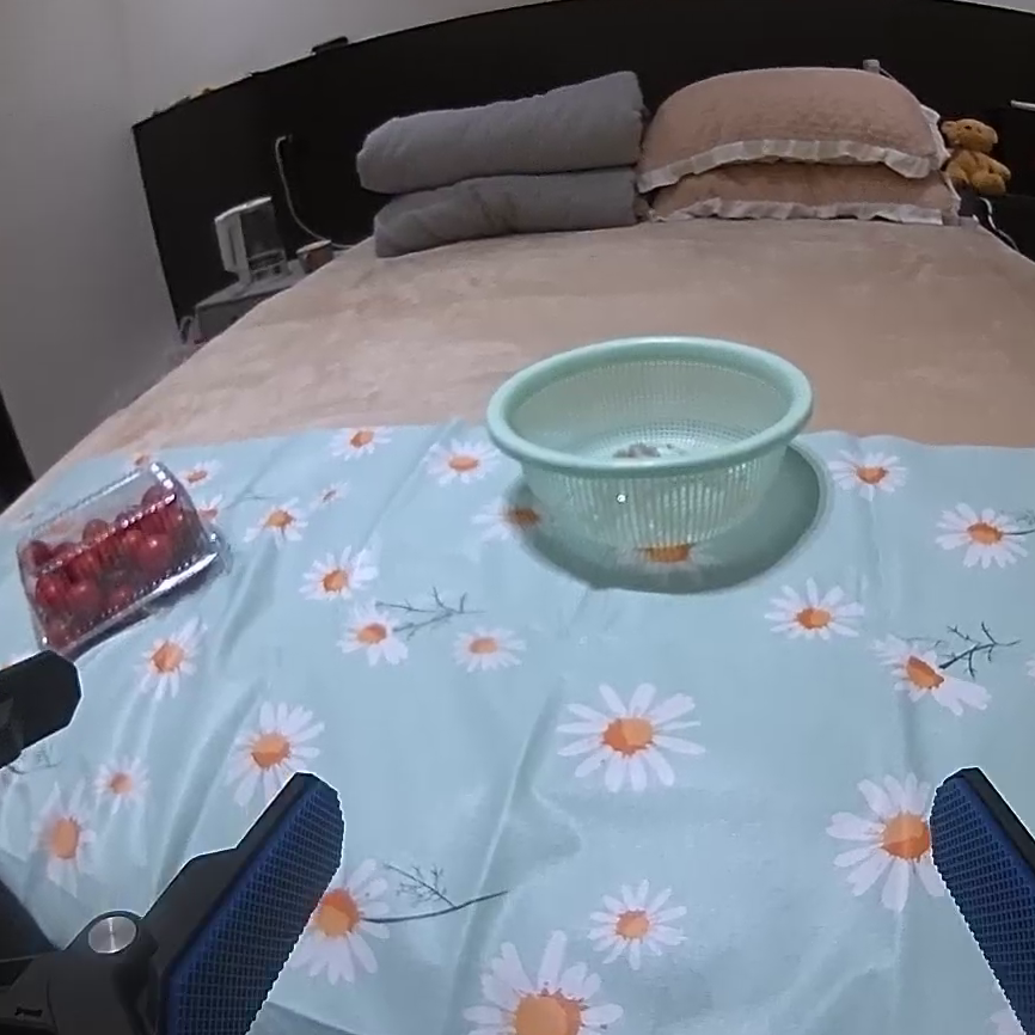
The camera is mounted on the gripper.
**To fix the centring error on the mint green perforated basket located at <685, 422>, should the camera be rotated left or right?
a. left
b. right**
b. right

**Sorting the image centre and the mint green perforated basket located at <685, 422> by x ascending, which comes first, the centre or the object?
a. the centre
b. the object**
a. the centre

